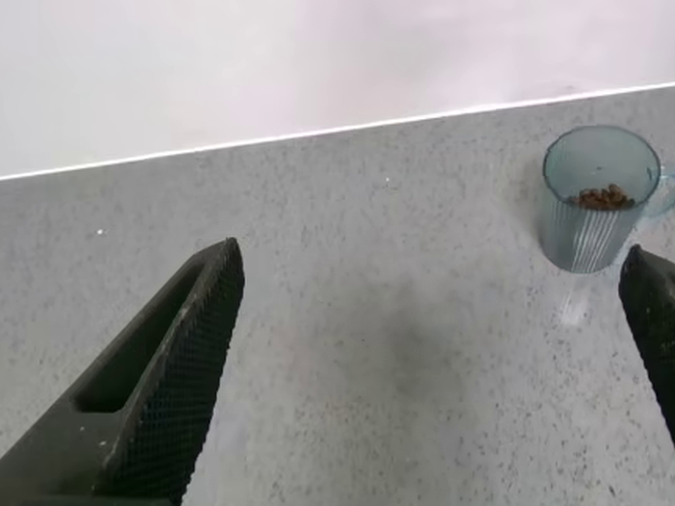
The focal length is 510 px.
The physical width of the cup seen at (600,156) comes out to 4.4 inches.
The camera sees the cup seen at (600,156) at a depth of 16.4 inches.
